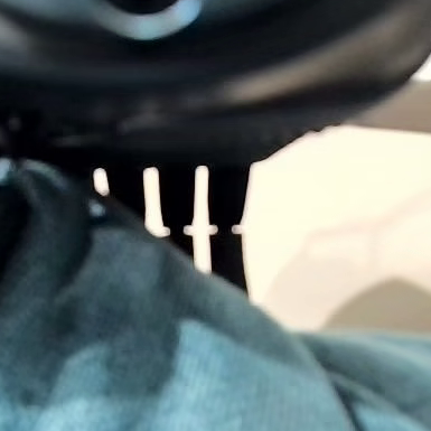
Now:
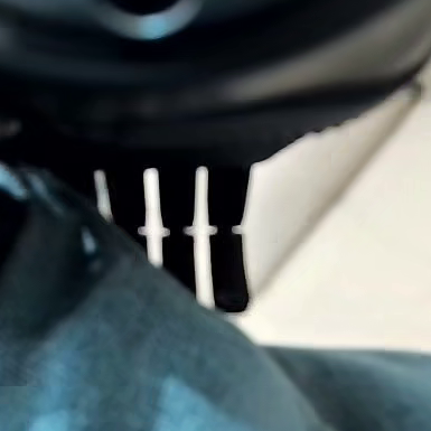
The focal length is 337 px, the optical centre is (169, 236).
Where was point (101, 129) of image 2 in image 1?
on the gripper
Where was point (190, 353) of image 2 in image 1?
moved
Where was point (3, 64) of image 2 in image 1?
on the gripper
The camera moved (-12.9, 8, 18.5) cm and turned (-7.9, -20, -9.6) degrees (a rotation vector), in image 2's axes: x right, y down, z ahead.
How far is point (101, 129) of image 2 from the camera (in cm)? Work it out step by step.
Match in image 1: it moves with the camera, so can't triangulate
Depth by eye ~ 6.2 cm
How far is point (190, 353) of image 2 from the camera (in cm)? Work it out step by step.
Match in image 1: it moved, so can't triangulate
Depth by eye ~ 6.2 cm
